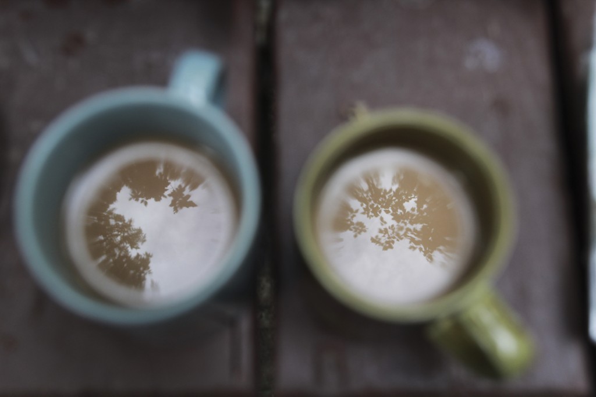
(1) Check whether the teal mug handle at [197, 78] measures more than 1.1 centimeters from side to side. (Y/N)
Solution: Y
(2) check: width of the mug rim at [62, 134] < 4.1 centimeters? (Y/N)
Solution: N
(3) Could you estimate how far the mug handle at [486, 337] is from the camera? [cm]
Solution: approximately 30.1 centimeters
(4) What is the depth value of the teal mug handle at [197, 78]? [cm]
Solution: approximately 34.3 centimeters
